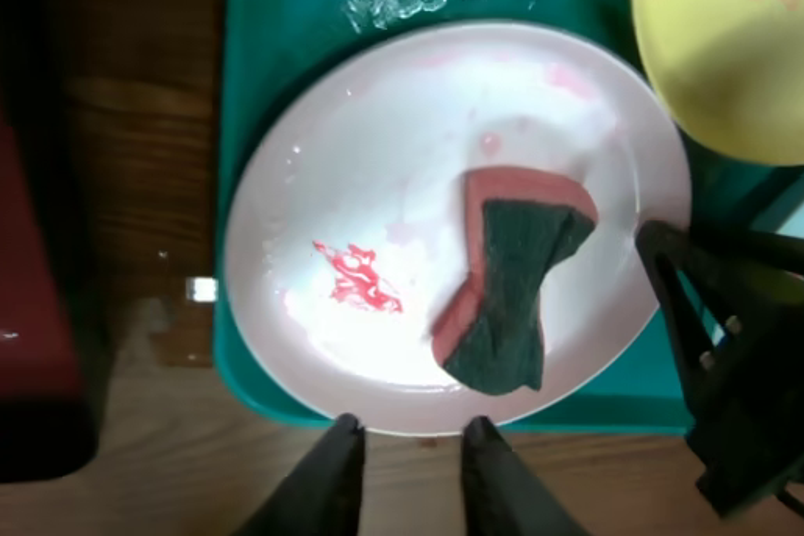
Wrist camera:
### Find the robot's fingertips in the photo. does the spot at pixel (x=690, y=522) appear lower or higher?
lower

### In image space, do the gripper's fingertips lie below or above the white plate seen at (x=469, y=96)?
below

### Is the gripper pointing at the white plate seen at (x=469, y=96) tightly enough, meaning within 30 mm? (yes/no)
no

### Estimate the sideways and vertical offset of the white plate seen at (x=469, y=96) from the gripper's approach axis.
20 mm to the right and 44 mm up

